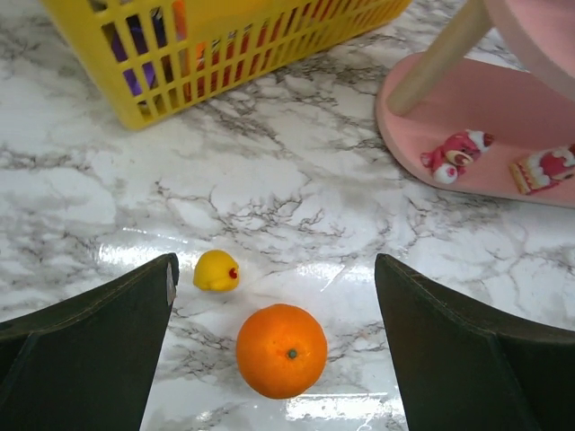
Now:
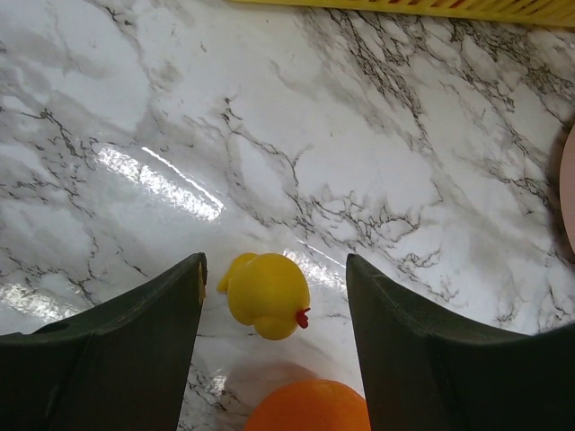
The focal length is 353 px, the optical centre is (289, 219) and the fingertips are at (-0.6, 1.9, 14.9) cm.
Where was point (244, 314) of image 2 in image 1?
[205, 285]
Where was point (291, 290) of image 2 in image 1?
[221, 263]
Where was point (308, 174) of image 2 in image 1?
[220, 201]
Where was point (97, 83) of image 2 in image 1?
[85, 206]
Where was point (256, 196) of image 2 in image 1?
[195, 226]
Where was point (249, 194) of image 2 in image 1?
[191, 227]
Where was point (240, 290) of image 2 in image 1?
[199, 276]
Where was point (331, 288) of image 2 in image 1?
[262, 259]
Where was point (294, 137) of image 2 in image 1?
[203, 185]
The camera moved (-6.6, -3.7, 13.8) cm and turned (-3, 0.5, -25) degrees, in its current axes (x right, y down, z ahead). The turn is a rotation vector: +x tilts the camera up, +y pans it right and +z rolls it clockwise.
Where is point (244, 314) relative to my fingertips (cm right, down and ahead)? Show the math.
Same point in image 1: (205, 285)
Lens distortion: small
Corrected for the turn = (205, 285) rotated by (3, -0.5, 25) degrees = (186, 225)
Shift in y = 225 - 314 = -89 px
Pixels from centre = 225 - 219 = 6 px
Depth = (focal length * move down - pixels from centre * move ahead) / shift = (353 * (-3.7) - 6 * 13.8) / (-89) = (-1306.1 - 82.8) / (-89) = -1388.9 / (-89) = 15.6 cm
Right of the camera = (x - centre x) * depth / focal length = (244 - 289) * 15.6 / 353 = -2.0 cm
Down from the camera = (y - centre y) * depth / focal length = (314 - 219) * 15.6 / 353 = 4.2 cm
Offset = (right, down, depth) - fingertips = (-2.0, 4.2, 15.6) - (-0.6, 1.9, 14.9) = (-1.4, 2.3, 0.7) cm
If I closed now, would that point be between the fingertips? no
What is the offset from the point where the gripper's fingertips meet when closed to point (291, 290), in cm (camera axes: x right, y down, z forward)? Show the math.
Same point in image 1: (221, 263)
Lens distortion: small
Corrected for the turn = (221, 263) rotated by (3, -0.5, 25) degrees = (210, 212)
Shift in x = 210 - 291 = -81 px
Pixels from centre = 210 - 289 = -79 px
Depth = (focal length * move right - pixels from centre * move ahead) / shift = (353 * (-6.6) - (-79) * 13.8) / (-81) = (-2329.8 - (-1090.2)) / (-81) = -1239.6 / (-81) = 15.3 cm
Right of the camera = (x - centre x) * depth / focal length = (291 - 289) * 15.3 / 353 = 0.1 cm
Down from the camera = (y - centre y) * depth / focal length = (290 - 219) * 15.3 / 353 = 3.1 cm
Offset = (right, down, depth) - fingertips = (0.1, 3.1, 15.3) - (-0.6, 1.9, 14.9) = (0.7, 1.2, 0.4) cm
If I closed now, would that point be between the fingertips? maybe
